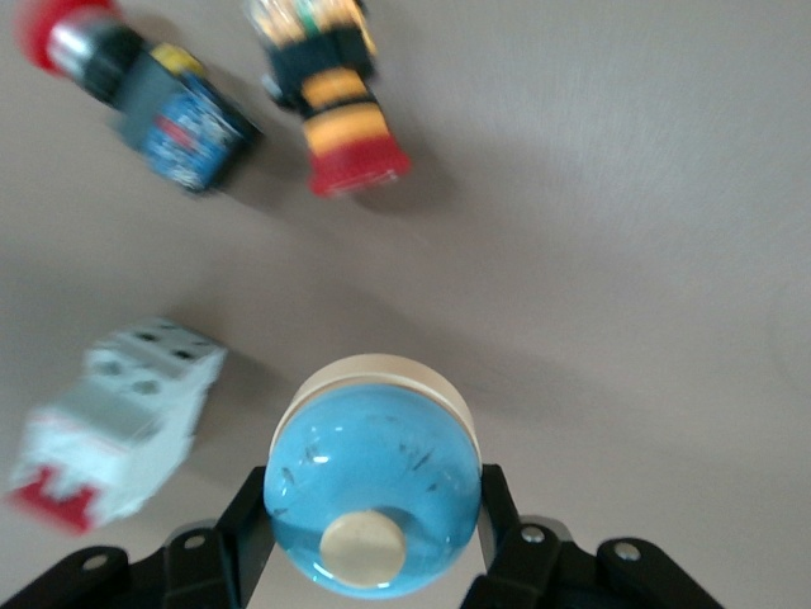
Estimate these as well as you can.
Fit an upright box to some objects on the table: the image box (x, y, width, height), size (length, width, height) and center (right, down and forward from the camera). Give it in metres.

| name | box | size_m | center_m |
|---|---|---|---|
| white circuit breaker | [11, 317, 216, 216] | [0.068, 0.061, 0.070] | [-0.123, 0.041, 0.210] |

